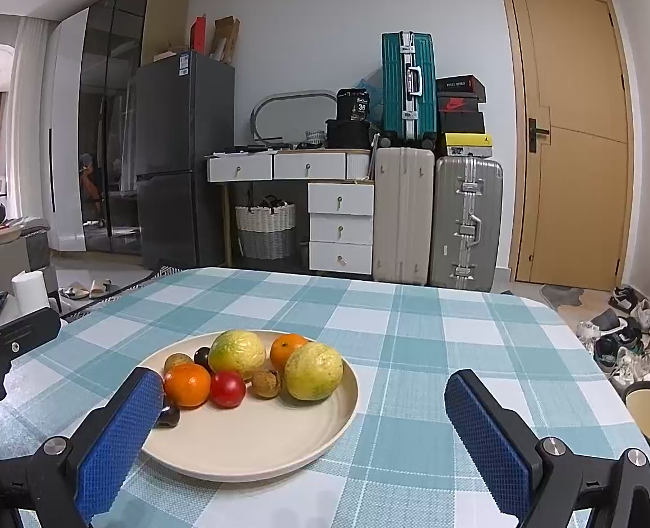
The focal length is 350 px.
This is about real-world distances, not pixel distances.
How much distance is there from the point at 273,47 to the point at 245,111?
0.52 metres

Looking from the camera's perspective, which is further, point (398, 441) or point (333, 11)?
point (333, 11)

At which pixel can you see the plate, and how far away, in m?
(288, 450), 0.216 m

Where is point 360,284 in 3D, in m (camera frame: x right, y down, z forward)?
(0.060, 0.034, 0.582)

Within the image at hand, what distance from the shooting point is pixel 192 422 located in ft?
0.77

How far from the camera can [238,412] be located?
254mm

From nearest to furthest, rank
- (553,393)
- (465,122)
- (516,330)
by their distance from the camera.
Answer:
(553,393) → (516,330) → (465,122)

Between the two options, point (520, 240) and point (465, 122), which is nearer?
point (465, 122)

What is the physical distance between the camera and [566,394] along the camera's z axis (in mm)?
261

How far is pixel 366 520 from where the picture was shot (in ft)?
0.53

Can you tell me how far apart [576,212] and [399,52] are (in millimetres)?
1482

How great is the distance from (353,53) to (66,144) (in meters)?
2.48

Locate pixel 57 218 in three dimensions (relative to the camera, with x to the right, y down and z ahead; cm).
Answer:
(-249.4, -46.5, 250.4)

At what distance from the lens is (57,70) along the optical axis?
2092mm

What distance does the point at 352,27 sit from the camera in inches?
74.35

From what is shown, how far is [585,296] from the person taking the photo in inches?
68.02

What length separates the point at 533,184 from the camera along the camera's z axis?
1845 mm

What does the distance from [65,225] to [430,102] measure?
10.167ft
